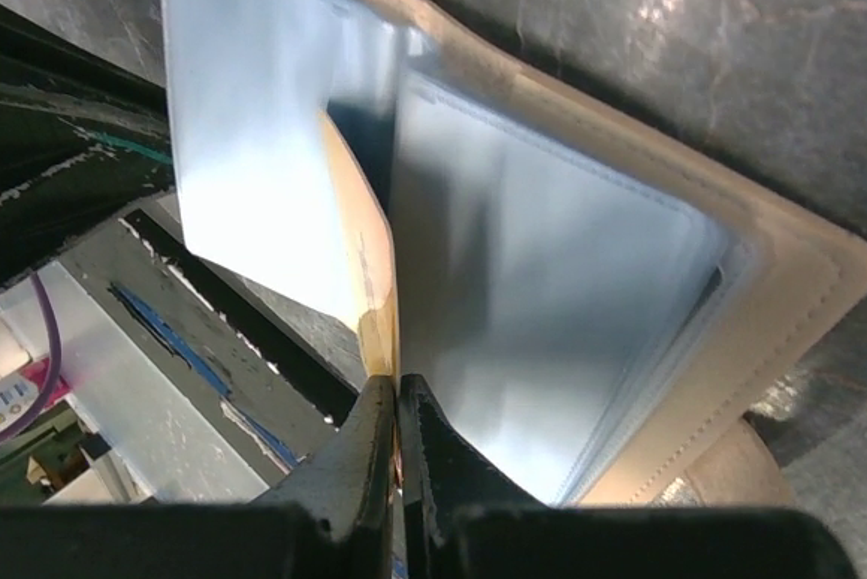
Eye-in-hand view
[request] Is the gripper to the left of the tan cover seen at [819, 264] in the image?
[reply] yes
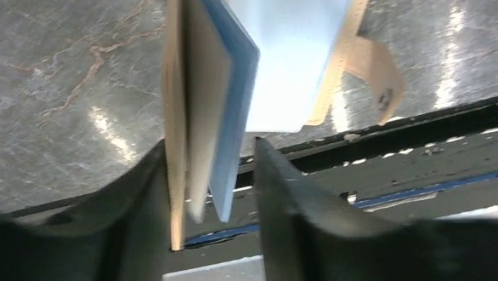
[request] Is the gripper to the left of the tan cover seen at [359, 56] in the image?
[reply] yes
